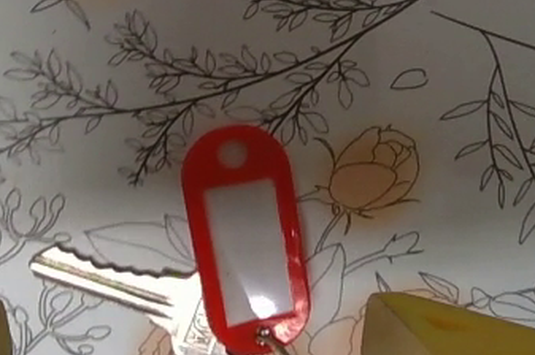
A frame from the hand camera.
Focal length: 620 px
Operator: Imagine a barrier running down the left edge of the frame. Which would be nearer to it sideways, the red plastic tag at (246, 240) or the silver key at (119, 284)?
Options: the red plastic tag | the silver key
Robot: the silver key
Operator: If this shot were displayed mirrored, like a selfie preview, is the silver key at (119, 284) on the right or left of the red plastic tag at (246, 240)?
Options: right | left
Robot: right
